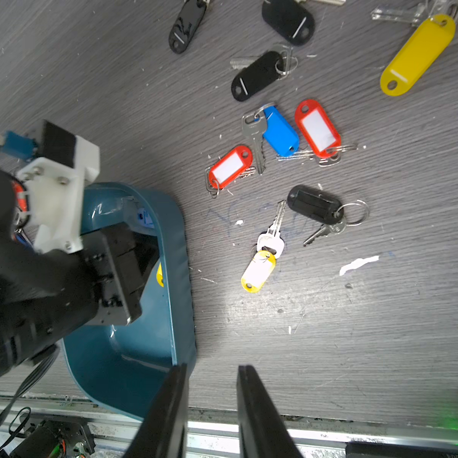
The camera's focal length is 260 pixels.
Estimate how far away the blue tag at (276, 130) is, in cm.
21.9
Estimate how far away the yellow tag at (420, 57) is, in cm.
17.9
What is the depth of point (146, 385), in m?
0.30
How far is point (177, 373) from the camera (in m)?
0.09
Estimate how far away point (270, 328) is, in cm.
27.6
